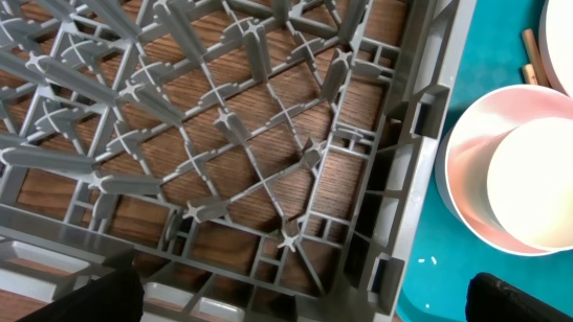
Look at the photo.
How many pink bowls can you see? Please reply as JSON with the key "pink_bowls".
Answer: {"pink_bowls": 1}
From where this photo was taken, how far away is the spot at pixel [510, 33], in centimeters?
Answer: approximately 28.1cm
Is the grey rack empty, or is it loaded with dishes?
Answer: The part of the grey rack in view is empty.
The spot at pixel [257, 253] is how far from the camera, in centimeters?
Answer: approximately 26.1cm
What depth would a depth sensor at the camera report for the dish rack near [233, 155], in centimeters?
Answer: approximately 27.4cm
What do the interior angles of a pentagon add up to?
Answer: The interior angles of a pentagon add up to 540 degrees.
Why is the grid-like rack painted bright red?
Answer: It isn't red; it's grey.
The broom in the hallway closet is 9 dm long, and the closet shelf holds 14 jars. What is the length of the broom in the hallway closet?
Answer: The broom is 9 dm long.
